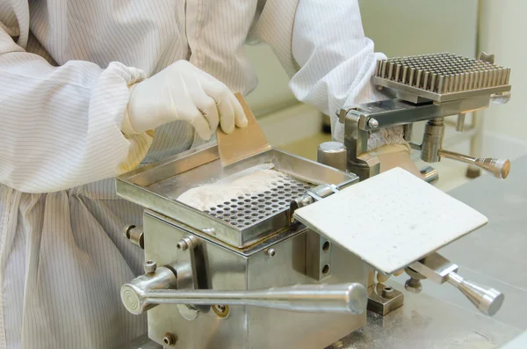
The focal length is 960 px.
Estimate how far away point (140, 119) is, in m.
0.959
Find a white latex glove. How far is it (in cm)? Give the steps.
Location: (183, 102)
Edges: (128, 101), (241, 105)
Size in the image = sqrt((241 - 128)^2 + (105 - 101)^2) = 113 px
Real size ≈ 11.3 cm
Distance = focal length * real size / size in the image = 960 * 11.3 / 113 = 96.0 cm
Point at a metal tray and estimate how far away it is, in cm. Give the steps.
Location: (210, 170)
Edges: (117, 191), (357, 180)
Size in the image = sqrt((357 - 117)^2 + (191 - 180)^2) = 240 px
Real size ≈ 23.9 cm
Distance = focal length * real size / size in the image = 960 * 23.9 / 240 = 95.6 cm
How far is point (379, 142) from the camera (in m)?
1.092
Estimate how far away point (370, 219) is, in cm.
85.6
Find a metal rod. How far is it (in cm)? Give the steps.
Location: (258, 297)
Edges: (121, 297), (365, 299)
Size in the image = sqrt((365 - 121)^2 + (299 - 297)^2) = 244 px
Real size ≈ 20.0 cm
Distance = focal length * real size / size in the image = 960 * 20.0 / 244 = 78.7 cm
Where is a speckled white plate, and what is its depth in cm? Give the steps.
Location: (391, 219)
Edges: (294, 215), (487, 221)
Size in the image = sqrt((487 - 294)^2 + (221 - 215)^2) = 193 px
Real size ≈ 17.3 cm
Distance = focal length * real size / size in the image = 960 * 17.3 / 193 = 86.1 cm
